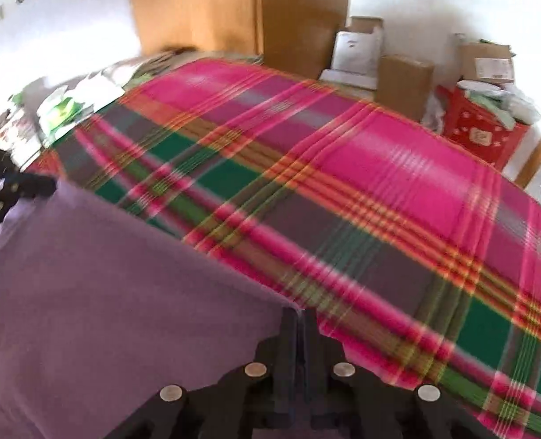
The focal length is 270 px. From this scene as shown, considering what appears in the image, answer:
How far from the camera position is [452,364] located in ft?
0.342

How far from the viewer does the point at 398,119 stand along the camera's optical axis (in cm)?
24.2

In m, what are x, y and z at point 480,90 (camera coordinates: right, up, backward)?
(0.644, 0.436, -0.602)

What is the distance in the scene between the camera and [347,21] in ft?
3.076

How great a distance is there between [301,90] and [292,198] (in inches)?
6.55

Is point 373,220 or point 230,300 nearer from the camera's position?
point 230,300

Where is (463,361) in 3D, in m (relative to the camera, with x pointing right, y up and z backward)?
(0.102, -0.075, -0.104)

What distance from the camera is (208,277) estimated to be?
0.471ft

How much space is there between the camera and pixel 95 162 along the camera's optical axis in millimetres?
232

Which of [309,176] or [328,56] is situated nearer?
[309,176]

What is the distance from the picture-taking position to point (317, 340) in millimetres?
90

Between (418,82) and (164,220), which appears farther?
(418,82)

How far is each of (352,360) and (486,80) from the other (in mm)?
973

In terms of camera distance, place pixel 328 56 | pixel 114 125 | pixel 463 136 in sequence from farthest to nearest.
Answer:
1. pixel 328 56
2. pixel 463 136
3. pixel 114 125

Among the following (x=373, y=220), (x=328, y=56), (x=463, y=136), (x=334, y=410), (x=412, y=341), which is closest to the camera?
(x=334, y=410)

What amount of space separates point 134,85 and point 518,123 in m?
1.084

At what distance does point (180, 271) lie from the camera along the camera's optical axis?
14.7 centimetres

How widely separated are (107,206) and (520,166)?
1329 mm

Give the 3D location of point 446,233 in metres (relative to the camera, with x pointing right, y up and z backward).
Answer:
(0.118, -0.007, -0.156)

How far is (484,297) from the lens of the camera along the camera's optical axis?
12.5 centimetres

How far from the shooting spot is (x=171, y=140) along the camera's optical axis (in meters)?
0.237

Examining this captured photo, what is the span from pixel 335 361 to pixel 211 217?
0.405 ft

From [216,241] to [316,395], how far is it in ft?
0.377
